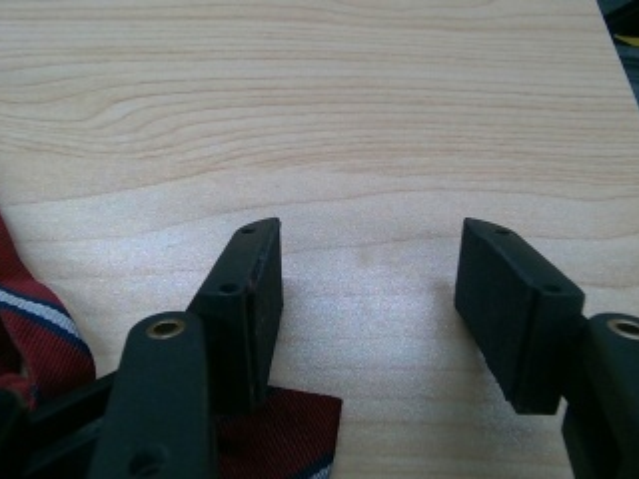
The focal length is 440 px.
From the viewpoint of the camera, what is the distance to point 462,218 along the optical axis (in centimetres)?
12.4

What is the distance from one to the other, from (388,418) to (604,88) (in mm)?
137

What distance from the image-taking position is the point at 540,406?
7.2 cm

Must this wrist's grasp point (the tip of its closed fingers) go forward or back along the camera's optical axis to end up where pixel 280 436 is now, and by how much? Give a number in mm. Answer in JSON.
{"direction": "back", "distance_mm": 18}

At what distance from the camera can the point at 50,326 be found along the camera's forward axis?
0.096 m

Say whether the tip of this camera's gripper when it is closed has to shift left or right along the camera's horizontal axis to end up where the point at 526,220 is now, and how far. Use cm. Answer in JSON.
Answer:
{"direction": "right", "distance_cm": 4.7}

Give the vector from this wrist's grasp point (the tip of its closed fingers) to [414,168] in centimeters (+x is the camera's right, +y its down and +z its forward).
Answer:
(1.7, -2.8, 2.1)

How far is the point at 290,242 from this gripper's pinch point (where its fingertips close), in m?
0.024

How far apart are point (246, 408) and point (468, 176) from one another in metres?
0.095

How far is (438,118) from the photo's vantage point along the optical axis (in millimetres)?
143

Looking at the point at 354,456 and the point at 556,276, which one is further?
the point at 354,456

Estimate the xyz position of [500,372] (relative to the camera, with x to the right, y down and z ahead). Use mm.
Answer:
(32, 24, 77)

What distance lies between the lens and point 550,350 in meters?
0.068

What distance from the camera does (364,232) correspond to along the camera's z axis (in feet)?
0.403

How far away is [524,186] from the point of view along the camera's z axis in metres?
0.130

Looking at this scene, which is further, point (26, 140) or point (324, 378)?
point (26, 140)

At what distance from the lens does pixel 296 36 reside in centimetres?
16.4

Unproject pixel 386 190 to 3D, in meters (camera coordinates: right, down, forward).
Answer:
(0.020, -0.015, 0.129)

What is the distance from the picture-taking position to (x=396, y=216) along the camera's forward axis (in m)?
0.125

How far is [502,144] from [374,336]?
0.252 ft

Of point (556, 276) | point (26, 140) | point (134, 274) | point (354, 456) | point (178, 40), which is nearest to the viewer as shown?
point (556, 276)

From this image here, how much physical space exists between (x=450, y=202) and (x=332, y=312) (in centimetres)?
4.9

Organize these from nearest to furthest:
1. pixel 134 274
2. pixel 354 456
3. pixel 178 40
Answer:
pixel 354 456, pixel 134 274, pixel 178 40

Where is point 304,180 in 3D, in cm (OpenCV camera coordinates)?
(-0.4, -1.8, 13.2)

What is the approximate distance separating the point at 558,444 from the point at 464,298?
0.039 meters

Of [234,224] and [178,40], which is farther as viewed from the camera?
[178,40]

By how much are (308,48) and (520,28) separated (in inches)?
3.28
